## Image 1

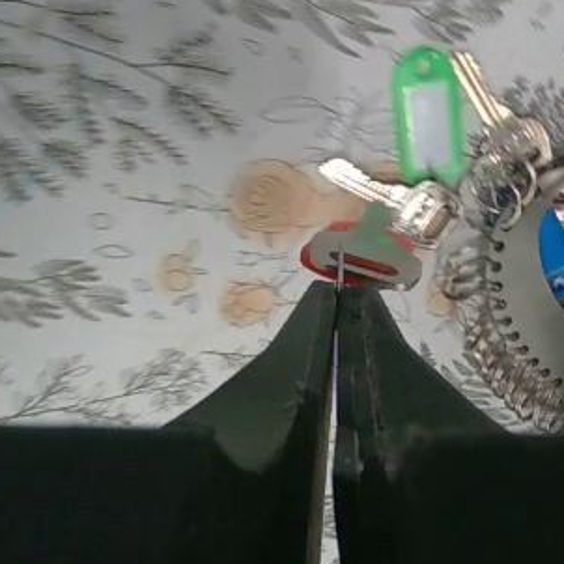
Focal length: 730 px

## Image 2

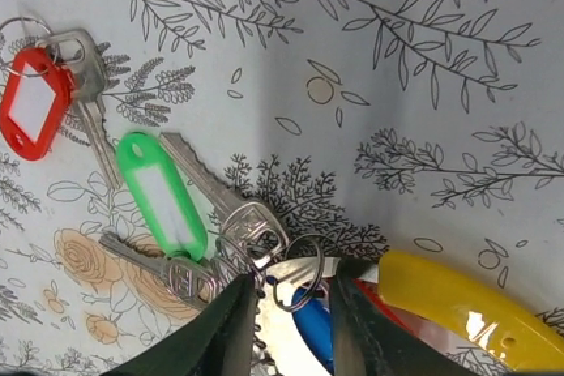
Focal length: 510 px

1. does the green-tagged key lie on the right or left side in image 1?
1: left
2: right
2
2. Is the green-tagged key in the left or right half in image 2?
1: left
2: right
1
